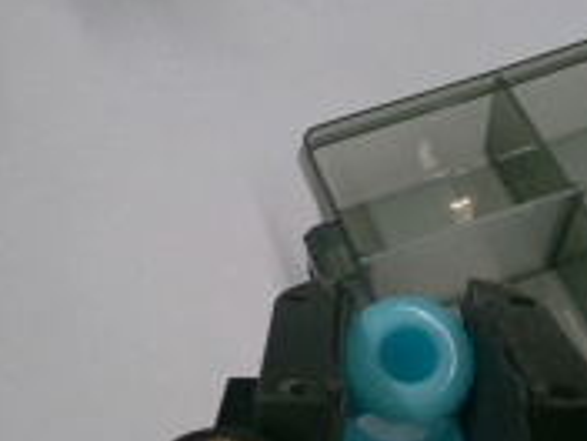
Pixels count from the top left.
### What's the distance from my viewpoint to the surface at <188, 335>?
23.5 cm

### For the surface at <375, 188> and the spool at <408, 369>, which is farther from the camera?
the surface at <375, 188>

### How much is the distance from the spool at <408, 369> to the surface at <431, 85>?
21.5 cm

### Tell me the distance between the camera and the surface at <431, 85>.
28.4 cm

